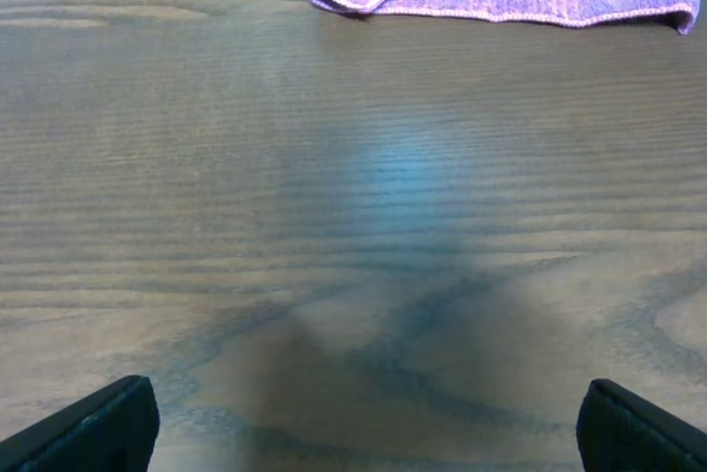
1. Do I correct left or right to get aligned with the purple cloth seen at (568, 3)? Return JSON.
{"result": "right"}
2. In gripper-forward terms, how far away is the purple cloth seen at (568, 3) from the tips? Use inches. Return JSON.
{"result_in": 9.8}
